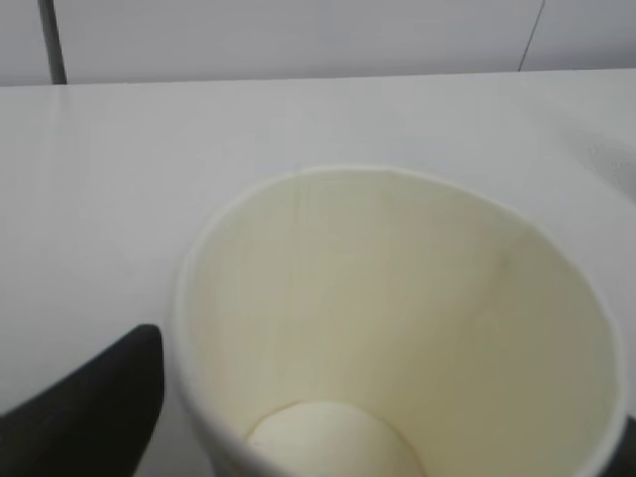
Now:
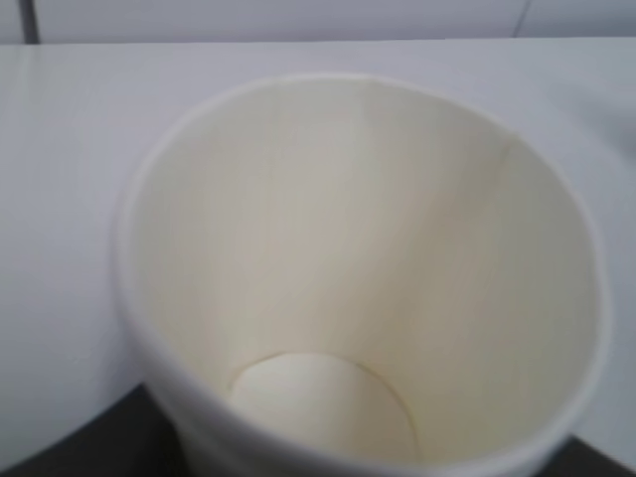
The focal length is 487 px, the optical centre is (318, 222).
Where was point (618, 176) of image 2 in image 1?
[619, 214]
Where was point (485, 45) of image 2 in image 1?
[491, 78]
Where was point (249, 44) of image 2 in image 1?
[264, 81]
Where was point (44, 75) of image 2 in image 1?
[72, 116]
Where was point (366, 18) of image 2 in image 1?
[375, 54]
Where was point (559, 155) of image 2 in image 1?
[562, 192]
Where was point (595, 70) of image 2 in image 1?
[599, 102]
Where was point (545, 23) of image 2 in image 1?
[550, 54]
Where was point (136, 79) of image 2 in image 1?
[158, 120]
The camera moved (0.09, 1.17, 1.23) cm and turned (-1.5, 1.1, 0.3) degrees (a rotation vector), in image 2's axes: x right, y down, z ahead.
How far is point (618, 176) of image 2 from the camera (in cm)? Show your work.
Same point in image 1: (619, 214)
Lens distortion: small
Corrected for the turn = (619, 214) rotated by (1.5, -1.1, -0.3) degrees = (606, 200)
Parallax in y = 200 - 176 = 24 px
Pixels from centre = 200 - 222 = -22 px
Depth = (focal length * move down - pixels from centre * move ahead) / parallax = (487 * 1.17 - (-22) * 1.23) / 24 = (569.79 - (-27.06)) / 24 = 596.85 / 24 = 24.9 cm
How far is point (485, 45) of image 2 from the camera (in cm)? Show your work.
Same point in image 1: (491, 78)
Lens distortion: small
Corrected for the turn = (491, 78) rotated by (1.5, -1.1, -0.3) degrees = (481, 64)
Parallax in y = 64 - 45 = 19 px
Pixels from centre = 64 - 222 = -158 px
Depth = (focal length * move down - pixels from centre * move ahead) / parallax = (487 * 1.17 - (-158) * 1.23) / 19 = (569.79 - (-194.34)) / 19 = 764.13 / 19 = 40.2 cm
